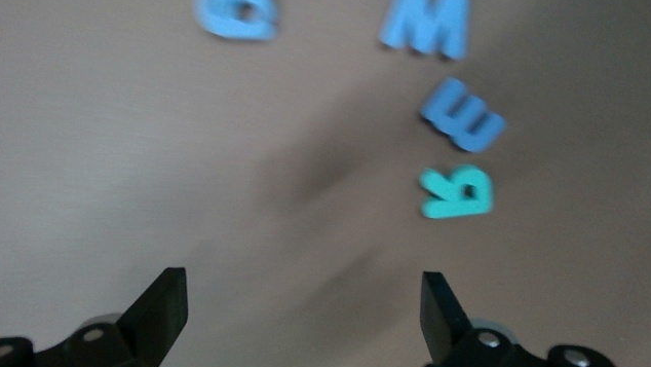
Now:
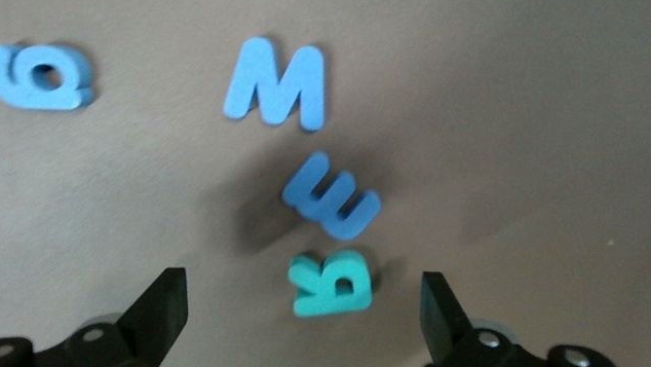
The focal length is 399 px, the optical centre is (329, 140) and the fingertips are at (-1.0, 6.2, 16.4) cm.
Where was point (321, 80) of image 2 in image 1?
[464, 18]
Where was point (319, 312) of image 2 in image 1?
[447, 215]
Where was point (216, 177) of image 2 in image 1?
[368, 94]
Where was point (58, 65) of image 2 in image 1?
[256, 2]
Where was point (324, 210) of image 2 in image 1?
[456, 127]
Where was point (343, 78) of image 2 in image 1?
[481, 18]
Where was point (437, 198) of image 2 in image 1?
[549, 123]
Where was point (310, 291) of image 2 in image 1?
[440, 196]
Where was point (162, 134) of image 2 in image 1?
[328, 59]
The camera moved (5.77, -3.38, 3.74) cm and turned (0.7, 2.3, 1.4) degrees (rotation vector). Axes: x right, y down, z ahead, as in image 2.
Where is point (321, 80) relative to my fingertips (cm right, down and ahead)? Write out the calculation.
In image 1: (464, 18)
Lens distortion: small
With the camera's turn undone = (464, 18) rotated by (-0.7, -2.3, -1.4) degrees = (443, 22)
Disparity in x = 443 - 321 = 122 px
Pixels from centre = 443 - 329 = 114 px
Depth = (focal length * move right - pixels from centre * move ahead) / disparity = (399 * 5.77 - 114 * 3.74) / 122 = (2302.23 - 426.36) / 122 = 1875.87 / 122 = 15.4 cm
Right of the camera = (x - centre x) * depth / focal length = (321 - 329) * 15.4 / 399 = -0.3 cm
Down from the camera = (y - centre y) * depth / focal length = (80 - 140) * 15.4 / 399 = -2.3 cm
Offset = (right, down, depth) - fingertips = (-0.3, -2.3, 15.4) - (-1.0, 6.2, 16.4) = (0.7, -8.5, -1.0) cm
Would closing now pinch that exact spot? no
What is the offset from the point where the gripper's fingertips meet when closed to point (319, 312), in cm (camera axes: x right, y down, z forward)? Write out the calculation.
In image 1: (447, 215)
Lens distortion: small
With the camera's turn undone = (447, 215) rotated by (-0.7, -2.3, -1.4) degrees = (432, 217)
Disparity in x = 432 - 319 = 113 px
Pixels from centre = 432 - 329 = 103 px
Depth = (focal length * move right - pixels from centre * move ahead) / disparity = (399 * 5.77 - 103 * 3.74) / 113 = (2302.23 - 385.22) / 113 = 1917.01 / 113 = 17.0 cm
Right of the camera = (x - centre x) * depth / focal length = (319 - 329) * 17.0 / 399 = -0.4 cm
Down from the camera = (y - centre y) * depth / focal length = (312 - 140) * 17.0 / 399 = 7.3 cm
Offset = (right, down, depth) - fingertips = (-0.4, 7.3, 17.0) - (-1.0, 6.2, 16.4) = (0.6, 1.1, 0.6) cm
Would closing now pinch that exact spot? maybe
